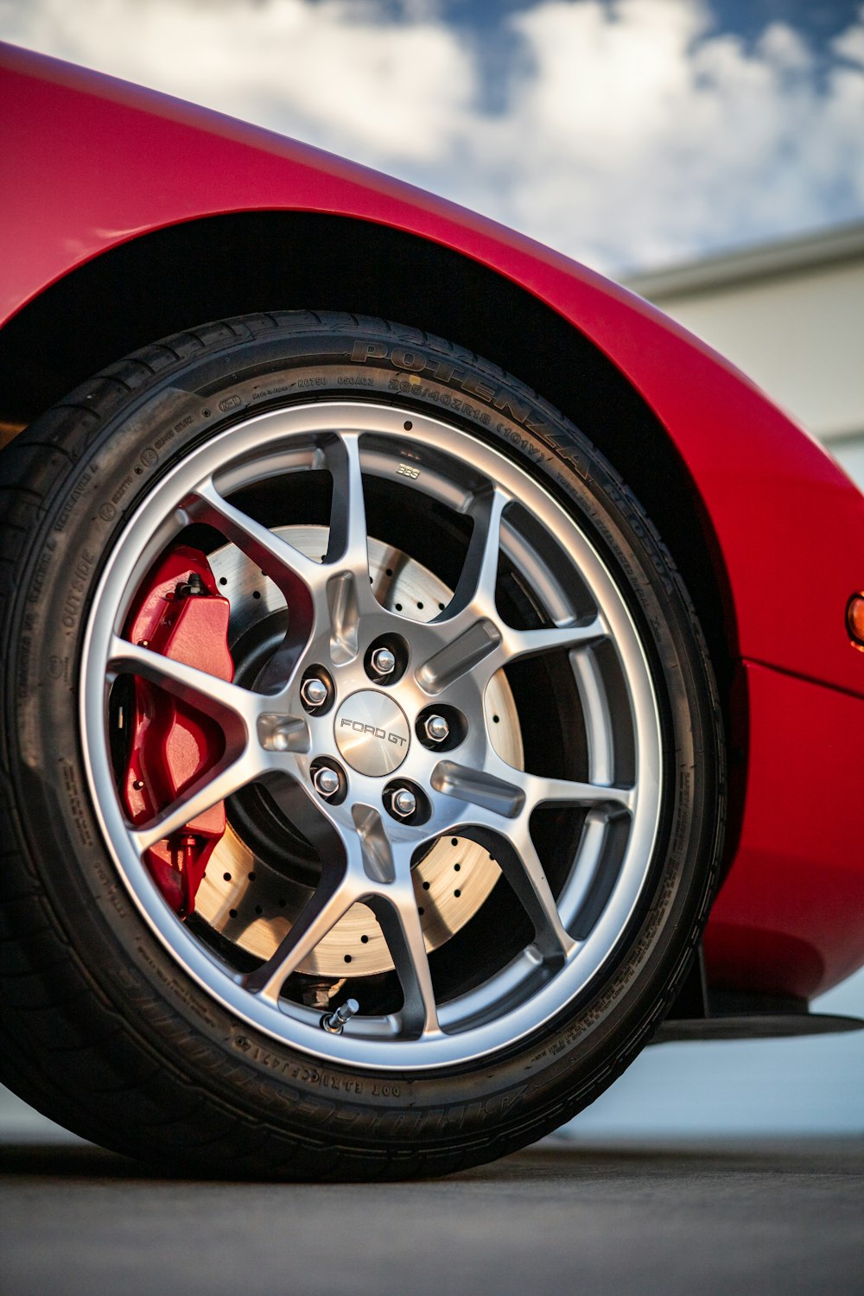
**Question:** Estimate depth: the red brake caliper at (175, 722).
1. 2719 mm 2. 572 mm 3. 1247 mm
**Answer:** 3

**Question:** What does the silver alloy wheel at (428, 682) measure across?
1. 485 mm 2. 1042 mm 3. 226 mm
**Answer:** 1

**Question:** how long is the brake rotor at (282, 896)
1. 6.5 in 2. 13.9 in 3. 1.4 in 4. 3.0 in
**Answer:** 2

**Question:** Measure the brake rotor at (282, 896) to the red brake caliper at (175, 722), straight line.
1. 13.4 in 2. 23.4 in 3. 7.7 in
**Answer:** 3

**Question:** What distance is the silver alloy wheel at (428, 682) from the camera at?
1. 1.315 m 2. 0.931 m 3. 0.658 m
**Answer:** 1

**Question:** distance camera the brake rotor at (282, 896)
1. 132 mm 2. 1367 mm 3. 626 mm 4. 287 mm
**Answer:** 2

